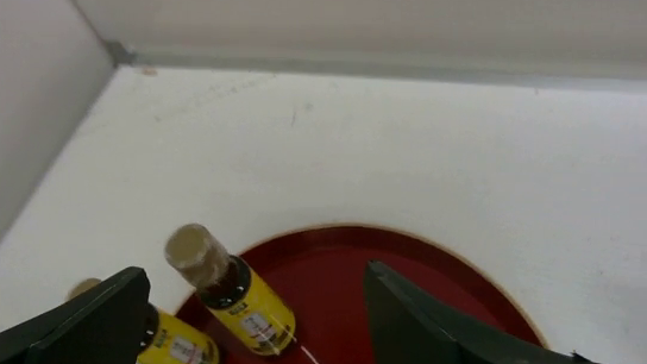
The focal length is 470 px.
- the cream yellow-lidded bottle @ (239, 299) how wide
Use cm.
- 3.5 centimetres.
